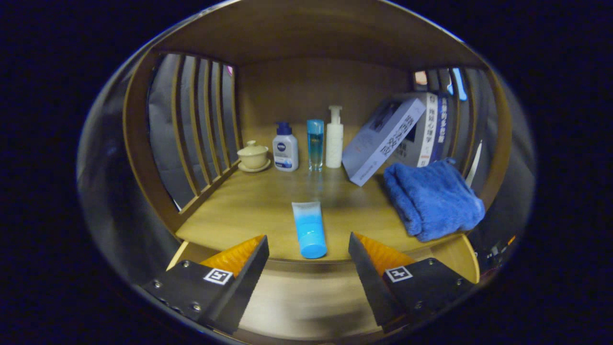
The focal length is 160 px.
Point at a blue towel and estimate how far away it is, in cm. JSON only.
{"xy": [437, 204], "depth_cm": 16.2}
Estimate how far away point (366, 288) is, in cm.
7.7
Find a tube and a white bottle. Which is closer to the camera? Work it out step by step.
Tube: at (307, 210), depth ≈ 22.6 cm
White bottle: at (284, 142), depth ≈ 35.0 cm
Compare the depths: 22.6 < 35.0
Answer: tube
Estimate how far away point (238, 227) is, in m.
0.21
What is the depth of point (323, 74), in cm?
33.5
